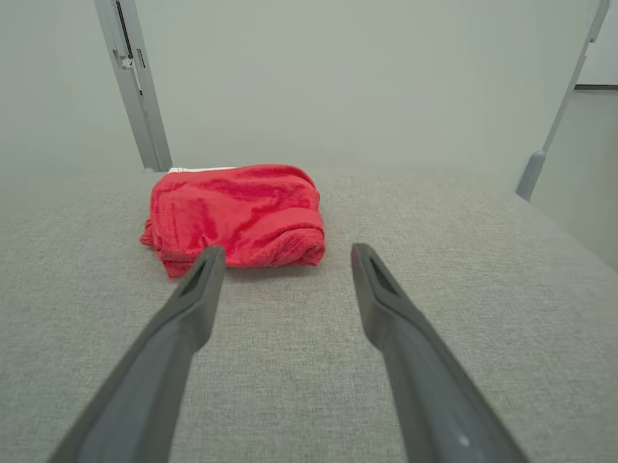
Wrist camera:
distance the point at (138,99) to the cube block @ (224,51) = Not in this picture.
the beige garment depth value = Can't see any beige garment.
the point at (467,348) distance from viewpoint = 221 millimetres.
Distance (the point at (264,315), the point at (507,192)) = 364 millimetres.
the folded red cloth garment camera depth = 272 millimetres.
